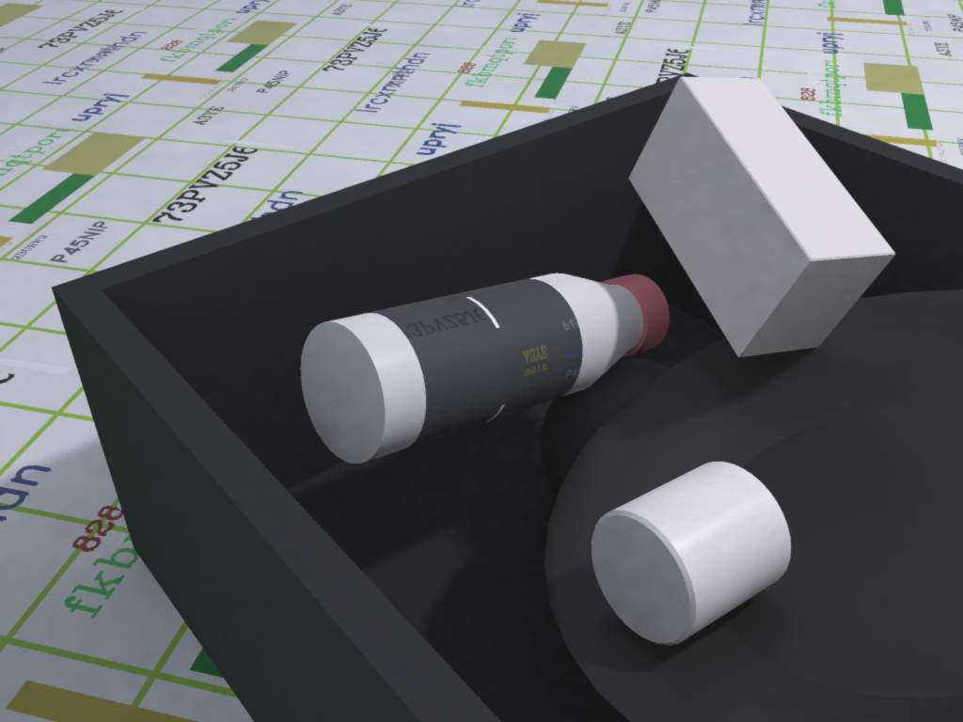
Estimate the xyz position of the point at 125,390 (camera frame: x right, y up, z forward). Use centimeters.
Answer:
(-10.3, -0.9, 28.8)

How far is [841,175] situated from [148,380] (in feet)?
0.939

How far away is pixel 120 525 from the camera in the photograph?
0.400m

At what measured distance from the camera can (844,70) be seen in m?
0.806

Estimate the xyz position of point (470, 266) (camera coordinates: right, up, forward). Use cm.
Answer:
(-0.5, 4.0, 41.9)

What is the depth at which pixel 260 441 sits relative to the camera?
1.279 feet

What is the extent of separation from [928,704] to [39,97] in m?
0.771

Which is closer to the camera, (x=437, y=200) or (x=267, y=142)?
(x=437, y=200)

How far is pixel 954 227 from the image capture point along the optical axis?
1.239ft

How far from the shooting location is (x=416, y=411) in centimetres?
28.8

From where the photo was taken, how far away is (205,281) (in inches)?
13.41

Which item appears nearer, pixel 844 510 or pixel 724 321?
pixel 844 510

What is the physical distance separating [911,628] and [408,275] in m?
0.225

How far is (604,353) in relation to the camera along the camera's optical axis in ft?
1.122

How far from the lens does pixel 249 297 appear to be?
0.355m

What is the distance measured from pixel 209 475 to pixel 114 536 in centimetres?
17.3

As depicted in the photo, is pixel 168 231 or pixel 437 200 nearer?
pixel 437 200
